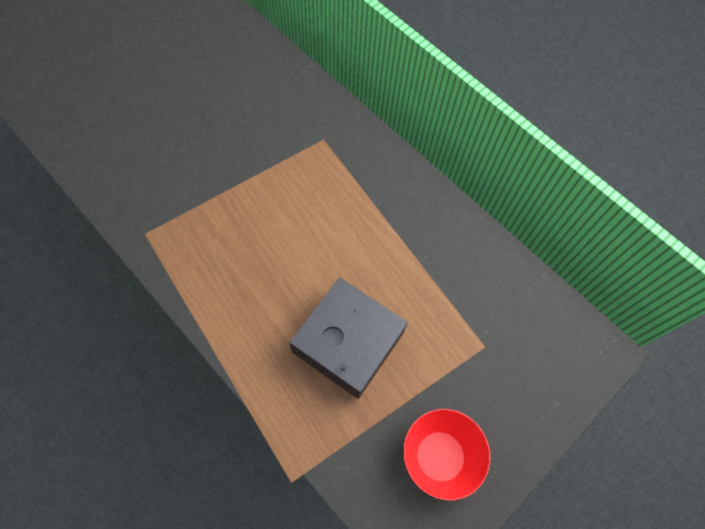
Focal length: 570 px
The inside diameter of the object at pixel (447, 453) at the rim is 5.5in.
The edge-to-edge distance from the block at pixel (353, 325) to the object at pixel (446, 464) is 4.0in.
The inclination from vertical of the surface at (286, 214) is 90 degrees.
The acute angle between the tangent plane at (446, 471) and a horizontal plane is 0 degrees.
